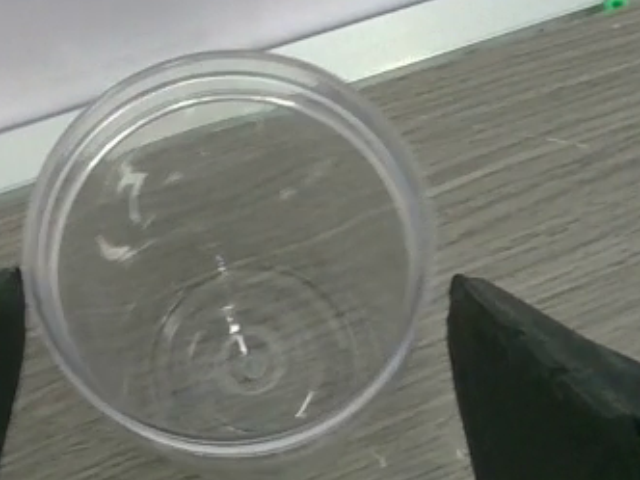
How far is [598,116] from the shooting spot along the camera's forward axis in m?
0.263

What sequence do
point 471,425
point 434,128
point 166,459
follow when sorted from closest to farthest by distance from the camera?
1. point 471,425
2. point 166,459
3. point 434,128

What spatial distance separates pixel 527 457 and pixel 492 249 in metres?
0.137

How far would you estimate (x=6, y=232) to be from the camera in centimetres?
24.2

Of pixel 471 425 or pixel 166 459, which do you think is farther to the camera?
pixel 166 459

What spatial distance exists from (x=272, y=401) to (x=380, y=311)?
0.128 ft

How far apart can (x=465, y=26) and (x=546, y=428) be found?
0.189 metres

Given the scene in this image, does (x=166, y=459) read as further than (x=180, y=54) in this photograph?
No

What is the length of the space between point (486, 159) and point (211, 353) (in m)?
0.101

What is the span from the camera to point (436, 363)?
0.237 metres

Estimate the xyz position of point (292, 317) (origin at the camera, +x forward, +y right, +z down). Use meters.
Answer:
(0.236, -0.008, 0.021)

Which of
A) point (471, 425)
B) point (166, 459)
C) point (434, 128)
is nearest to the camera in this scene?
point (471, 425)

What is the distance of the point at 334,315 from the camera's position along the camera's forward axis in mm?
236

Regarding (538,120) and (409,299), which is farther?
(538,120)

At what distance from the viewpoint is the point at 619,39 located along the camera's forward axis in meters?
0.272

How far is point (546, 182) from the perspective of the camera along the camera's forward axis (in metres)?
0.255

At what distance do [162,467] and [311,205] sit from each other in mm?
85

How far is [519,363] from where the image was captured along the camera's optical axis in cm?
11.6

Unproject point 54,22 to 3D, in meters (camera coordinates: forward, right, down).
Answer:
(0.226, -0.074, -0.061)

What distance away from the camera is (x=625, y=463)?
86 mm

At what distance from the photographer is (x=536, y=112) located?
26.2 centimetres

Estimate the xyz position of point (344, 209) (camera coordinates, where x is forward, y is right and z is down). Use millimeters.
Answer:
(248, 7, -9)
